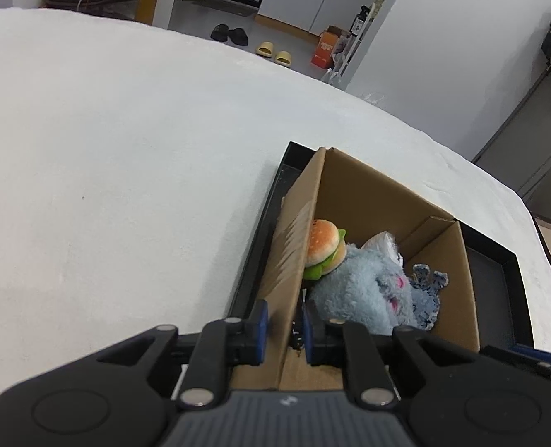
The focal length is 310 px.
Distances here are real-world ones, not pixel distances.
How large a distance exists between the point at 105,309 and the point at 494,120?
1.94 m

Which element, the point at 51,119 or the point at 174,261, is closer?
the point at 174,261

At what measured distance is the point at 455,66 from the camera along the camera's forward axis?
1.23 meters

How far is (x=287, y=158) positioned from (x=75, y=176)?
9.56 inches

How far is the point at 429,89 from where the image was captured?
1.37 meters

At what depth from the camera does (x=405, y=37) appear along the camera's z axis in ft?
3.94

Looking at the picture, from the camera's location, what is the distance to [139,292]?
0.22 metres

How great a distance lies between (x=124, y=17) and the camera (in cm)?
106.3

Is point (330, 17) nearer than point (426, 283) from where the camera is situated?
No

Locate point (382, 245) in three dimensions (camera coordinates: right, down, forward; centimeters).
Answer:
(9.8, 1.9, 27.1)

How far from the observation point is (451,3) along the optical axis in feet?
3.27

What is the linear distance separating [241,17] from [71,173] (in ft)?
8.61

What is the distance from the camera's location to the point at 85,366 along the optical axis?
0.203 feet

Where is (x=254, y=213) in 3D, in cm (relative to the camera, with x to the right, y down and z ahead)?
(-2.1, -1.0, 31.6)

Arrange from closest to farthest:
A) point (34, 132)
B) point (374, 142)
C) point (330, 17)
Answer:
point (34, 132) < point (374, 142) < point (330, 17)

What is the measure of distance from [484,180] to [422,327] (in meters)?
0.60

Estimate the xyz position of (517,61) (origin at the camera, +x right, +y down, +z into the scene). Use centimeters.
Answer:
(126.1, -87.7, 106.9)

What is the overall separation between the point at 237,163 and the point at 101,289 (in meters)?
0.21

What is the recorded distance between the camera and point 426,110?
1.47 metres

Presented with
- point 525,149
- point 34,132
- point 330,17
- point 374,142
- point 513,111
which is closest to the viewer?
point 34,132

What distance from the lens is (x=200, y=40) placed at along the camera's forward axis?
1.891 ft

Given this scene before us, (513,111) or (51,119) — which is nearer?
(51,119)

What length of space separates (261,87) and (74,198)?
379 millimetres
